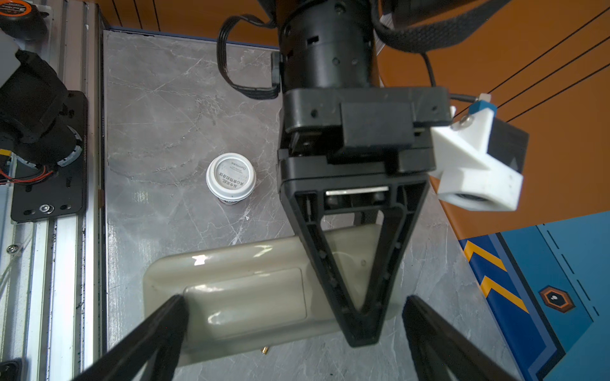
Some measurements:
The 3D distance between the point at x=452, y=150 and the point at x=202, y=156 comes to 38.0 cm.
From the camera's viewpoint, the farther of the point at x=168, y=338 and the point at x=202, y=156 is the point at x=202, y=156.
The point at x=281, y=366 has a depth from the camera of 31.8 cm.
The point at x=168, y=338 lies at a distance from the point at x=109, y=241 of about 31.2 cm.
